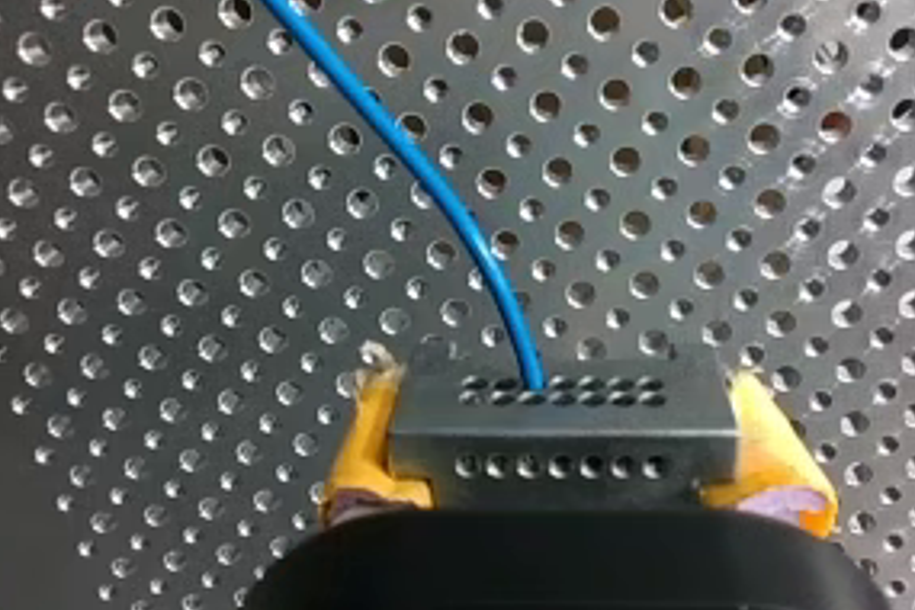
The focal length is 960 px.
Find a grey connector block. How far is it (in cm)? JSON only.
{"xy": [621, 438], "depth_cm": 11.9}
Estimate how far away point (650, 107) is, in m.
0.276
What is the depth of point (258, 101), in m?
0.279
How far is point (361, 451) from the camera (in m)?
0.127
